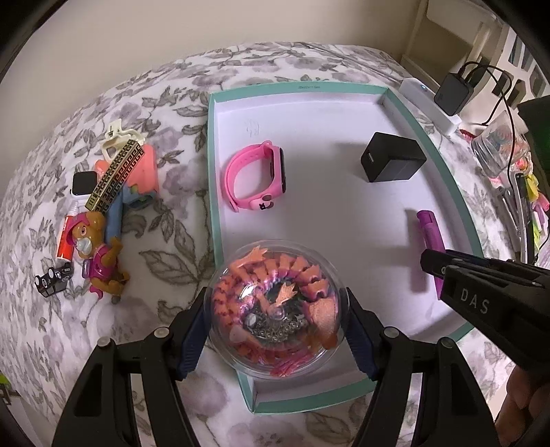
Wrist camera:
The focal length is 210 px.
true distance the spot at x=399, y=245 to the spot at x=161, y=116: 31.9cm
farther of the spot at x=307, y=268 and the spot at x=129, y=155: the spot at x=129, y=155
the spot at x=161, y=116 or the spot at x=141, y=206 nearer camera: the spot at x=141, y=206
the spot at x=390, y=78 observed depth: 26.1cm
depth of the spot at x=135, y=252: 16.4cm
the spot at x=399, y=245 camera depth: 16.1cm
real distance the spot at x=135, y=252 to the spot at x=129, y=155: 9.3cm
